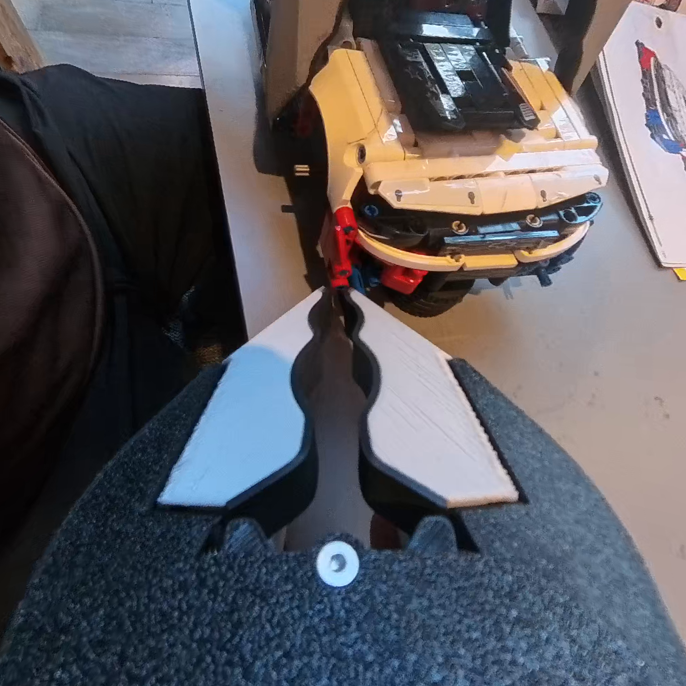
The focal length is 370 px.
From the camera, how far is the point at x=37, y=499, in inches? 8.0 in.
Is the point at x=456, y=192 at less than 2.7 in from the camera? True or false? False.
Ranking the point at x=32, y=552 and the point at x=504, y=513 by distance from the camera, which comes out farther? The point at x=32, y=552.
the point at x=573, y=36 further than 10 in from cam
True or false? False.
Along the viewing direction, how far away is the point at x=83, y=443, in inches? 8.5 in.
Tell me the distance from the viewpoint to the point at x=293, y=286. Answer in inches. 7.0 in.
